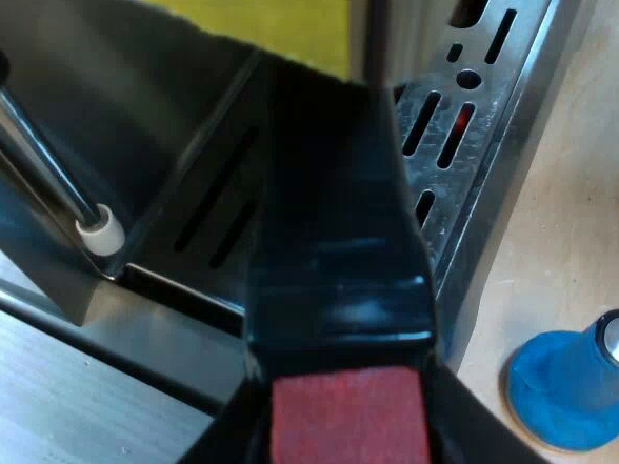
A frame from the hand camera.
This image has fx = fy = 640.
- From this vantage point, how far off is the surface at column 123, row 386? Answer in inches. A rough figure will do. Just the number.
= 9
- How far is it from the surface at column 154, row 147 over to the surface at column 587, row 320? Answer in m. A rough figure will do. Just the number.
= 0.20
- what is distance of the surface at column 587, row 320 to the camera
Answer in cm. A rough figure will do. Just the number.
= 29
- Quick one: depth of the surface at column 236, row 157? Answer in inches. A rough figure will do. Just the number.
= 11
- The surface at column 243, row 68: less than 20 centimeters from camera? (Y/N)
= N
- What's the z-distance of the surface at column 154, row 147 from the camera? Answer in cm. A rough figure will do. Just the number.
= 24
